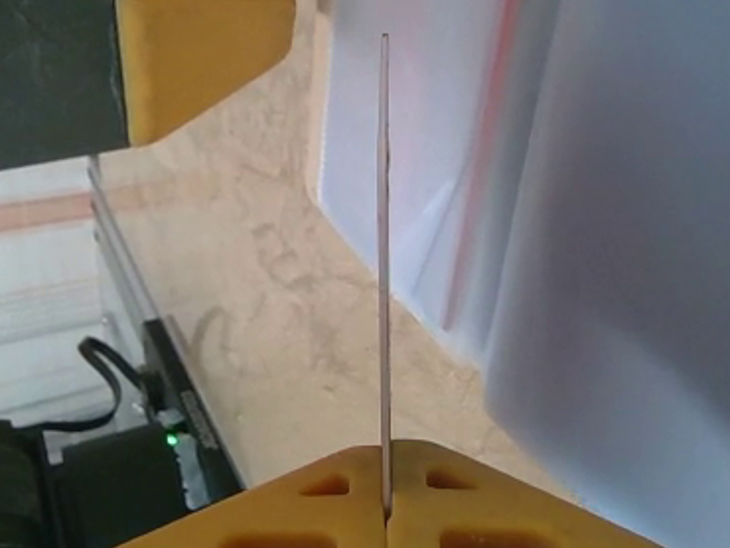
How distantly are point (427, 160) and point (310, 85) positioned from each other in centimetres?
7.2

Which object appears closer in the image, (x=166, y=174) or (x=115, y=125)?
(x=115, y=125)

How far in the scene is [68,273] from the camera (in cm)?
67.8

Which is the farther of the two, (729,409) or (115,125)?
(115,125)

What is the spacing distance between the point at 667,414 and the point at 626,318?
0.047ft

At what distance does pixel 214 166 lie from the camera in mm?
302

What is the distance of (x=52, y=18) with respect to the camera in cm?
13.1

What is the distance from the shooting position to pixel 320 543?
0.246 ft

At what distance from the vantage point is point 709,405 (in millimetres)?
101

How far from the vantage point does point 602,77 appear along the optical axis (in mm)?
104

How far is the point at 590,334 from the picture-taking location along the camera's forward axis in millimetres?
119

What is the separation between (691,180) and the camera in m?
0.10

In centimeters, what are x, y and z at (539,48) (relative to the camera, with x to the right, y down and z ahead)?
(2.6, -3.4, 11.4)

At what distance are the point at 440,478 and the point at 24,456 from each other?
1.103 feet

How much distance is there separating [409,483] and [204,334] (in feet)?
1.00

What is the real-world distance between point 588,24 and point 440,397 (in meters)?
0.10

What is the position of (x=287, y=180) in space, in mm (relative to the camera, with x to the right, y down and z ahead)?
(-23, -29, 234)

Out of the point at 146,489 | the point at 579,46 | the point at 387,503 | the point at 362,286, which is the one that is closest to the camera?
the point at 387,503

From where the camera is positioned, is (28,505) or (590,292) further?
(28,505)

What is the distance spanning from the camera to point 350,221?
0.583 feet

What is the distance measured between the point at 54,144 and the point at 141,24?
0.118ft

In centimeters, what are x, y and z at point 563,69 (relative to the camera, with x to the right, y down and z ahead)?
(2.9, -3.0, 11.0)

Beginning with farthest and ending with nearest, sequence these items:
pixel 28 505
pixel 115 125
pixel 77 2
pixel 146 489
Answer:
1. pixel 146 489
2. pixel 28 505
3. pixel 115 125
4. pixel 77 2
